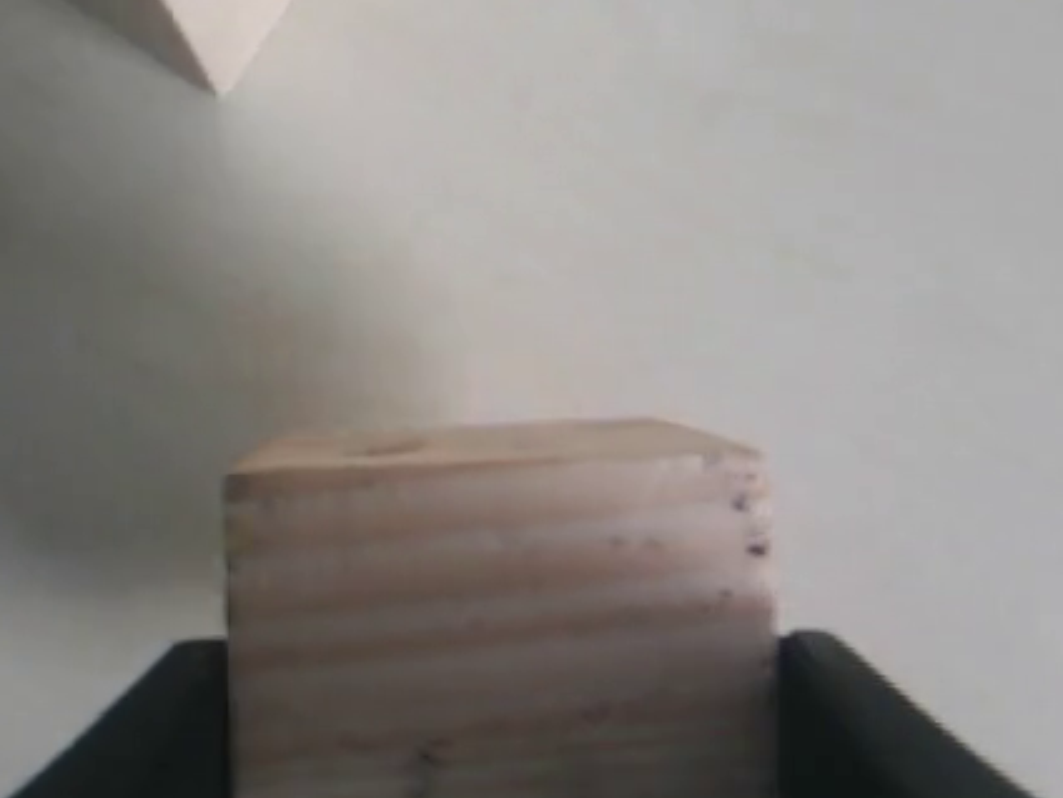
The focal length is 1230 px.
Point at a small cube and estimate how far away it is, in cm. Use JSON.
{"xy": [502, 641], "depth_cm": 10.6}
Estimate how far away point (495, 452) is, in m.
0.115
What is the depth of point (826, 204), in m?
0.191
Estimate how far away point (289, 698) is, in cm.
10.4
